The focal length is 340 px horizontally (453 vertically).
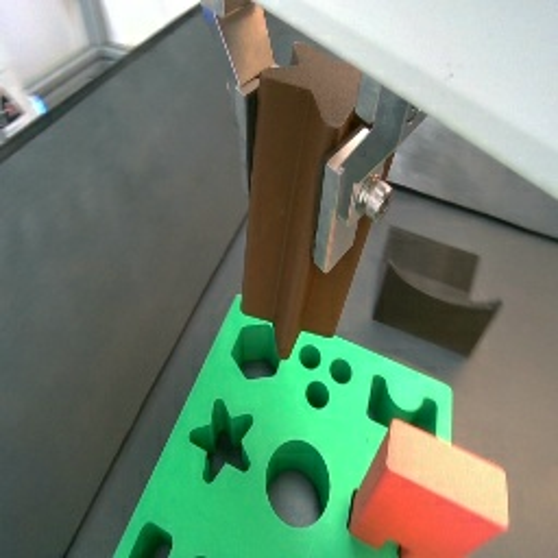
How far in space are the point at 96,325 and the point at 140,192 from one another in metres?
0.13

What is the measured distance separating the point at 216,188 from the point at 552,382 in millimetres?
453

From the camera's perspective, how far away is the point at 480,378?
39.2 cm

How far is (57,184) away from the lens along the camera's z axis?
0.33 m

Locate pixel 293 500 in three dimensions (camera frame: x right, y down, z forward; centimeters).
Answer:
(1.9, 15.1, 31.2)

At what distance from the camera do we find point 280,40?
609 millimetres

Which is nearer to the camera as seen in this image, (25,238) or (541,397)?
(25,238)

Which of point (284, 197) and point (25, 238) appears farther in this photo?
point (25, 238)

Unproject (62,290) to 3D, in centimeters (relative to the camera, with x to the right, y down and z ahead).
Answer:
(-19.5, 0.7, 31.4)

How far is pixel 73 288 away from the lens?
0.32m

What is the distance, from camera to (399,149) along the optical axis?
0.57m

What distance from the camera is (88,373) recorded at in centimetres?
31.8

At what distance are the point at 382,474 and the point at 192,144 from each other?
38.6 centimetres

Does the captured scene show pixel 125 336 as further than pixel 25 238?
Yes

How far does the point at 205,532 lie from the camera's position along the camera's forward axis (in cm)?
25.5

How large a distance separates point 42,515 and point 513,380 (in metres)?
0.48

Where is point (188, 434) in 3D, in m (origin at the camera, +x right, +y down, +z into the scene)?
(-0.072, 0.100, 0.294)

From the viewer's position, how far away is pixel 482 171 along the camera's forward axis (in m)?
0.54

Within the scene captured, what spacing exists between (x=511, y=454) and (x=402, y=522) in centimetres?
21.1

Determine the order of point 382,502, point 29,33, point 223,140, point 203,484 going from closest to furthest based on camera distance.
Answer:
point 382,502 < point 203,484 < point 223,140 < point 29,33

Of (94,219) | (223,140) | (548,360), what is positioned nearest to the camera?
(94,219)

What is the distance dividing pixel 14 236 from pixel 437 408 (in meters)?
0.40

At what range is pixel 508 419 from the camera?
36.6 centimetres
